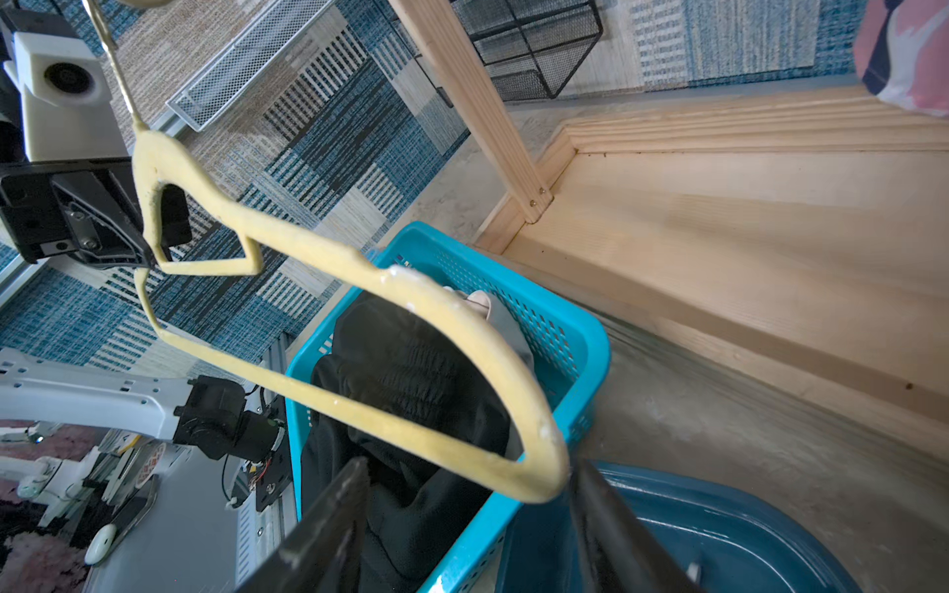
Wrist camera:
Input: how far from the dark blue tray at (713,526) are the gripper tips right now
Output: The dark blue tray at (713,526) is 196mm away.
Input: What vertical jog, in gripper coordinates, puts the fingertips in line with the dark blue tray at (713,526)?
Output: You'd move 118mm down.
